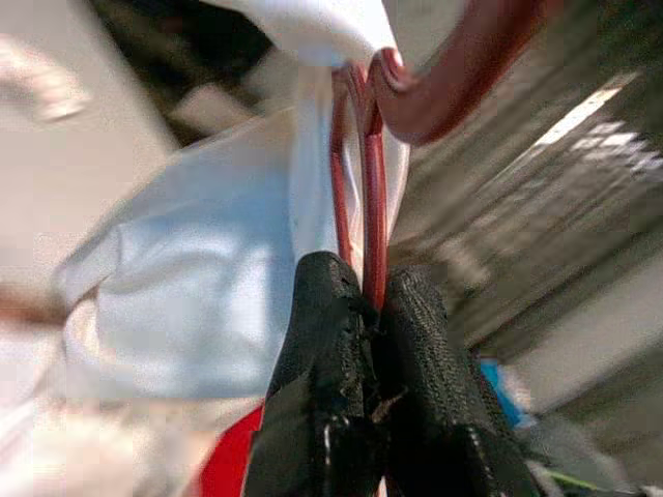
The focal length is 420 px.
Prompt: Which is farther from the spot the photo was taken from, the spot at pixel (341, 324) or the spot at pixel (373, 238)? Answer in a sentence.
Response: Depth comparison of the spot at pixel (341, 324) and the spot at pixel (373, 238): the farther is the spot at pixel (373, 238).

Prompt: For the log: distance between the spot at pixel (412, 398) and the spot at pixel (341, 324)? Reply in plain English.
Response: Straight-line distance, the spot at pixel (412, 398) to the spot at pixel (341, 324): 1.5 cm.

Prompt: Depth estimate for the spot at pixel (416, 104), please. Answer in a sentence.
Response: Along the camera's viewing axis, the spot at pixel (416, 104) is 7.4 cm out.

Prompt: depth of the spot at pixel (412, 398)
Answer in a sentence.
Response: The range from the camera to the spot at pixel (412, 398) is 6.0 cm.

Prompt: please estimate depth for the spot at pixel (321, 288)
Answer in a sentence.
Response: The picture puts the spot at pixel (321, 288) at a depth of 7.7 cm.

